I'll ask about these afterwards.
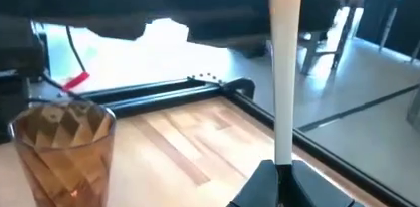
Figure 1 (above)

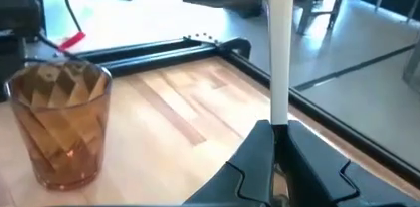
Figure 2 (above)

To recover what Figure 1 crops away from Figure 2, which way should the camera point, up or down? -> down
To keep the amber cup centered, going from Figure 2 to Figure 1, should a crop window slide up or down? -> down
